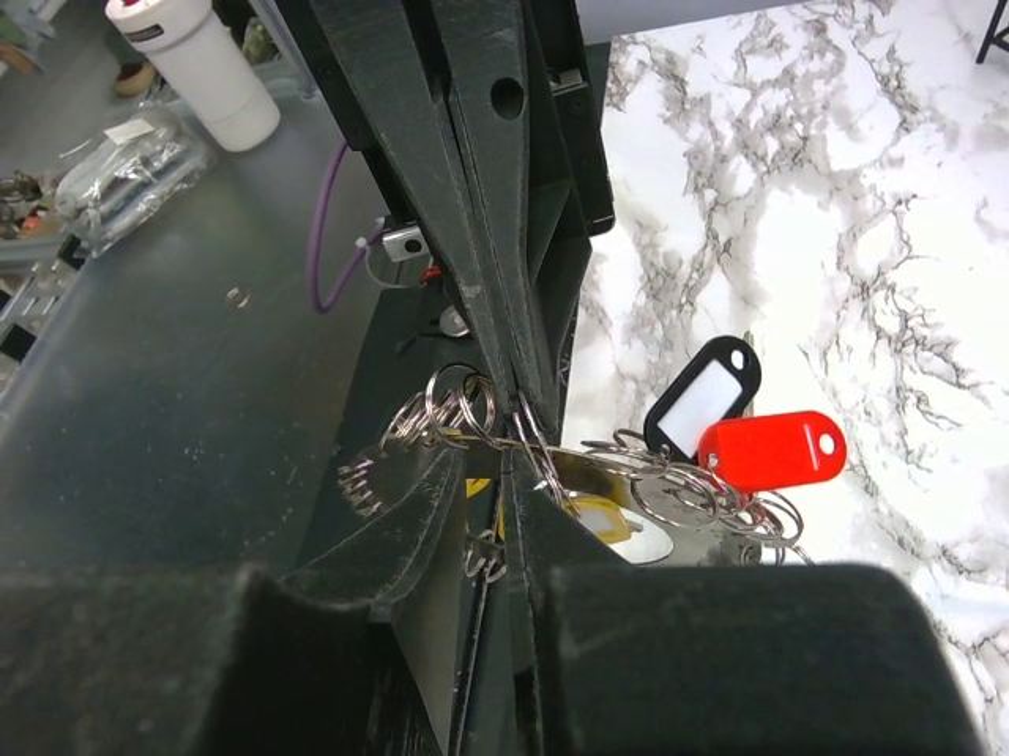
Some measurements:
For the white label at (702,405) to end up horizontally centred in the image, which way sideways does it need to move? left
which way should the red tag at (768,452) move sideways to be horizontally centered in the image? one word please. left
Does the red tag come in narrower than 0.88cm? no
